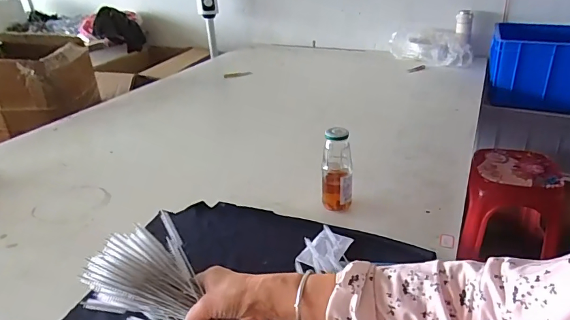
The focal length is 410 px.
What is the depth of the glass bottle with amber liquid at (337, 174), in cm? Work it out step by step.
Edges: (337, 126), (337, 211)
Physical span ≈ 16.8 cm
Apparent span = 211 - 126 = 85 px
Depth = focal length · physical span / apparent span = 410 · 16.8 / 85 = 81.0 cm
